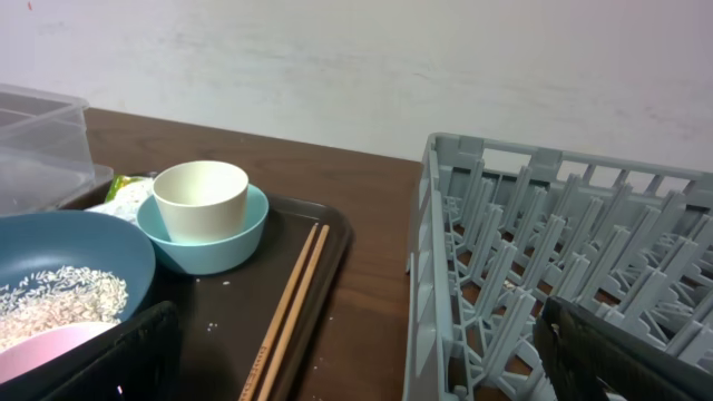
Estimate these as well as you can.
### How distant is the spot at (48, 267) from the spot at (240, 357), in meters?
Estimated: 0.194 meters.

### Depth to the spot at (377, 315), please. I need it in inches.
It's about 12.4 inches away.

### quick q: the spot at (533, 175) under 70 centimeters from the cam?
Yes.

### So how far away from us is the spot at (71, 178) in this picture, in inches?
Maybe 16.6 inches.

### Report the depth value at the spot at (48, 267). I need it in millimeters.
Maybe 309 millimeters.

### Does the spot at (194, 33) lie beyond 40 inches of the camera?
No.

